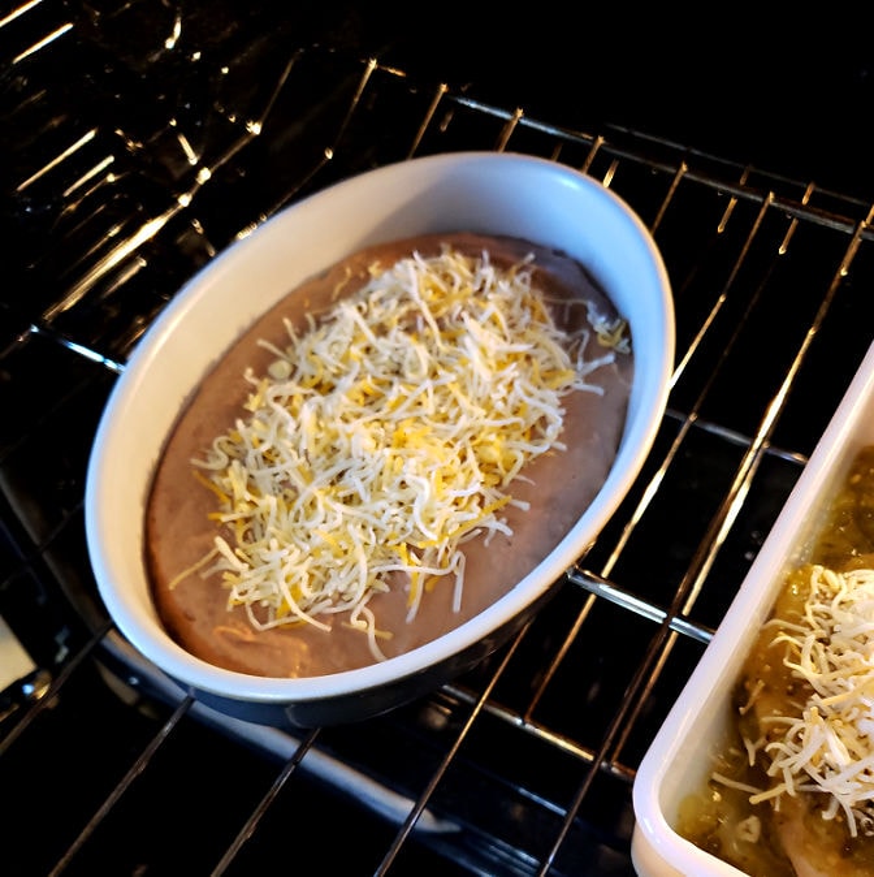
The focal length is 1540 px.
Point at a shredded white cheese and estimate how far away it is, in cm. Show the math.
Position in the image: (392, 437)
Edge pixels: (228, 597), (540, 293)
Apparent size = √((540 - 228)² + (597 - 293)²) = 436 px
True size ≈ 14.7 cm
Distance = focal length × true size / apparent size = 1540 × 14.7 / 436 = 51.9 cm
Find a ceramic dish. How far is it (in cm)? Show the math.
Position in the image: (278, 272)
Edge pixels: (128, 636), (591, 178)
Apparent size = √((591 - 128)² + (636 - 178)²) = 651 px
True size ≈ 22.9 cm
Distance = focal length × true size / apparent size = 1540 × 22.9 / 651 = 54.2 cm
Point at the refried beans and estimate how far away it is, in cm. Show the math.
Position in the image: (484, 561)
Edge pixels: (160, 608), (624, 335)
Apparent size = √((624 - 160)² + (608 - 335)²) = 538 px
True size ≈ 17.8 cm
Distance = focal length × true size / apparent size = 1540 × 17.8 / 538 = 51.0 cm
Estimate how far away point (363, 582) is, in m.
0.485
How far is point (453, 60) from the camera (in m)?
0.606
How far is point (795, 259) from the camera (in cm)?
59.0
